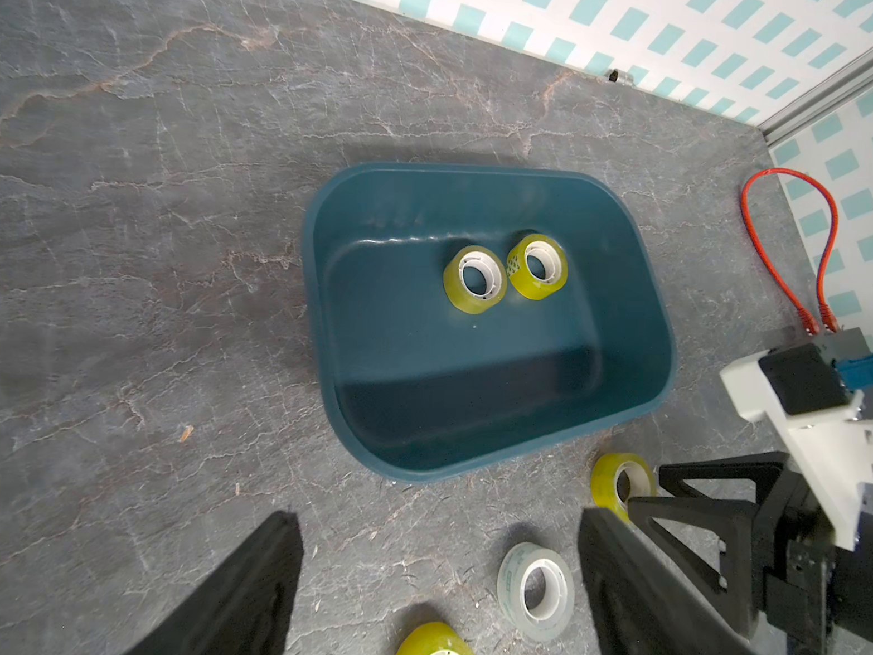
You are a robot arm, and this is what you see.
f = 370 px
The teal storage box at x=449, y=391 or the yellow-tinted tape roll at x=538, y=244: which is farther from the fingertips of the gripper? The yellow-tinted tape roll.
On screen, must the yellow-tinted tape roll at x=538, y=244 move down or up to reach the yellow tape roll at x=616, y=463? Down.
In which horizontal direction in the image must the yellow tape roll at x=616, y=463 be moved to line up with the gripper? Left.
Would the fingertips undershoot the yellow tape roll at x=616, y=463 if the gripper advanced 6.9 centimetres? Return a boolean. True
